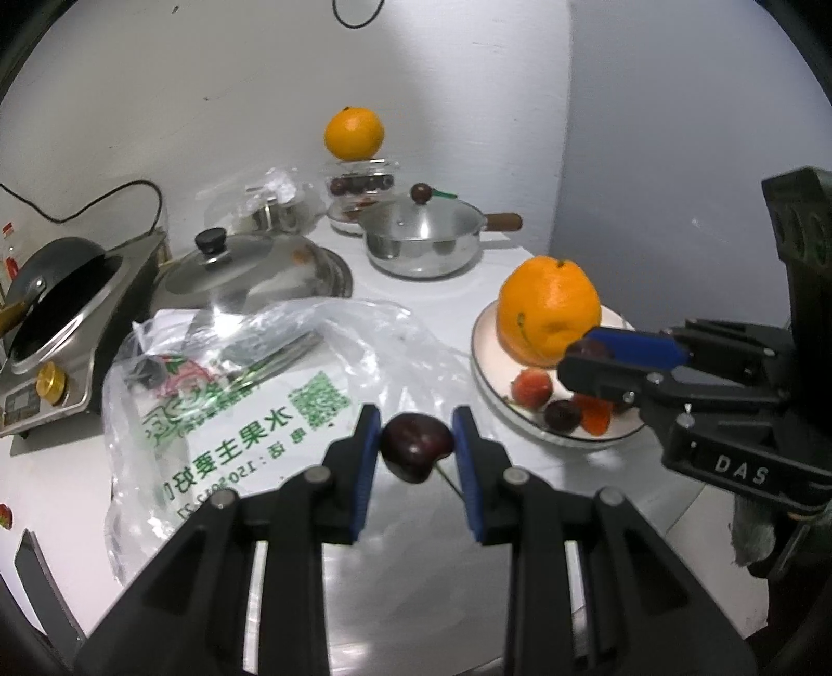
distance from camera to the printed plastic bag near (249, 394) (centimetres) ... 26.1
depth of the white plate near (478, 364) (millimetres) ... 241
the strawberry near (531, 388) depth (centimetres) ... 22.2
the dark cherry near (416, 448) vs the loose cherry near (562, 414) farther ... loose cherry
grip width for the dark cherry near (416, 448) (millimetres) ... 26
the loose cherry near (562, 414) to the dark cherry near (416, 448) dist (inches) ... 5.7
